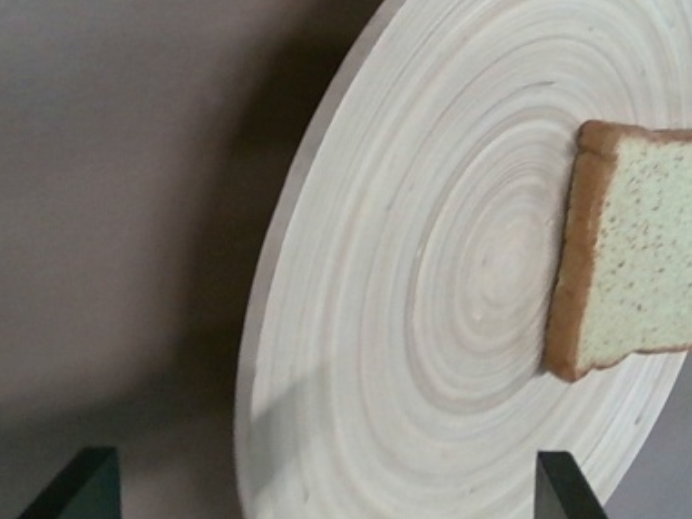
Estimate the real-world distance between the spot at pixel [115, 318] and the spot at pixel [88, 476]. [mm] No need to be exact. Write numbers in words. Fifty-four millimetres
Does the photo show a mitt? No
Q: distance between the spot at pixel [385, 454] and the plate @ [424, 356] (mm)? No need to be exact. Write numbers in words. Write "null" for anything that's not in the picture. Thirty-seven millimetres
